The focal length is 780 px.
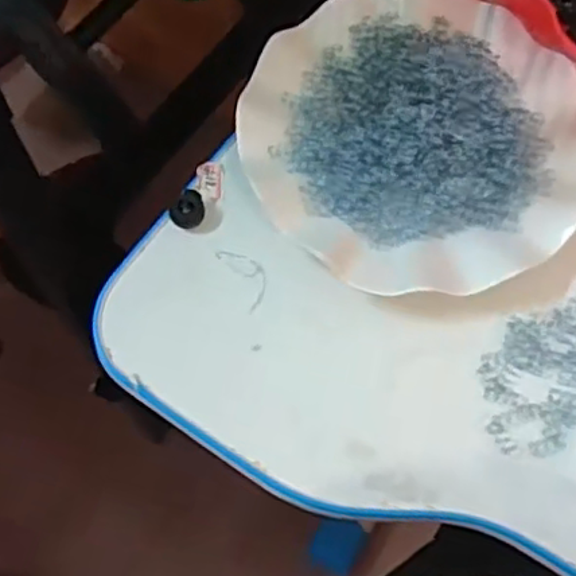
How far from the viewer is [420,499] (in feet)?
1.141

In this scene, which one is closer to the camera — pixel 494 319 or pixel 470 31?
pixel 494 319

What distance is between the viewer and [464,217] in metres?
0.391

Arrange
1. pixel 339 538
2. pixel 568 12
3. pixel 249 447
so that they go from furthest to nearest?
pixel 339 538, pixel 568 12, pixel 249 447

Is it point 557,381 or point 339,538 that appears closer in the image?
point 557,381

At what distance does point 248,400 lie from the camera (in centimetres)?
36.8

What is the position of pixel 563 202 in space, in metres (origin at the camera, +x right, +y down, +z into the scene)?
(0.140, -0.044, 0.387)

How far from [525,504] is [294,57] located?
10.14 inches

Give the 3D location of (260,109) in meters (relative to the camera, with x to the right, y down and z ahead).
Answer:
(-0.015, -0.095, 0.407)

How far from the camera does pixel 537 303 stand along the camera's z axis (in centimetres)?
38.3

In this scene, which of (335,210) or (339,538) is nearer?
(335,210)

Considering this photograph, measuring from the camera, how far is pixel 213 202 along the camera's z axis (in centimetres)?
40.6

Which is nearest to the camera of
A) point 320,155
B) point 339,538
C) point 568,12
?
point 320,155

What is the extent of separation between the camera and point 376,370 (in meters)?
0.371

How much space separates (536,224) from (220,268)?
160mm

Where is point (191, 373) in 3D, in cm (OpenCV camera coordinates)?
(-4.5, 4.0, 37.1)

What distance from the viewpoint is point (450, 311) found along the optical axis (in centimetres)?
38.0

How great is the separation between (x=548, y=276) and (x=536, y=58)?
0.413ft

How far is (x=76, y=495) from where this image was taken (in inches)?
41.45

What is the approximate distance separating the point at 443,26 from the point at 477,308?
167 millimetres

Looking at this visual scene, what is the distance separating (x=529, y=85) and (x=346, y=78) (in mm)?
102

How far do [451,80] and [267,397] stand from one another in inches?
7.66

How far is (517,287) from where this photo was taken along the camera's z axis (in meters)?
0.386
